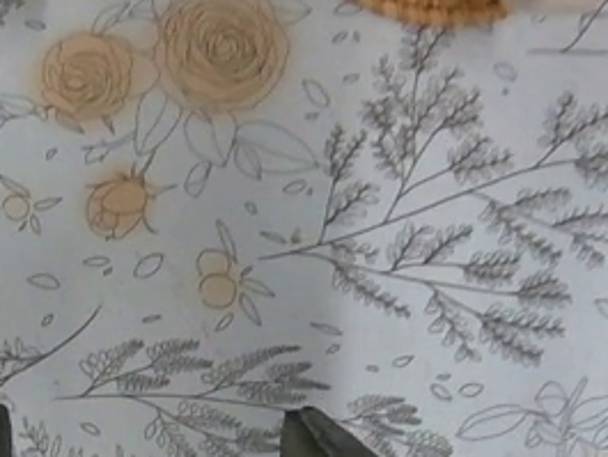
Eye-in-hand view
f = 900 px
What distance is the spot at (x=382, y=233) from the camera at?
271mm

How far does the spot at (x=586, y=86) lie from the point of view of this shot?
288mm

Q: distance between the spot at (x=382, y=233) and the spot at (x=239, y=244)?
42mm

Is the separation between the spot at (x=239, y=244) and the camera under 200mm?
no

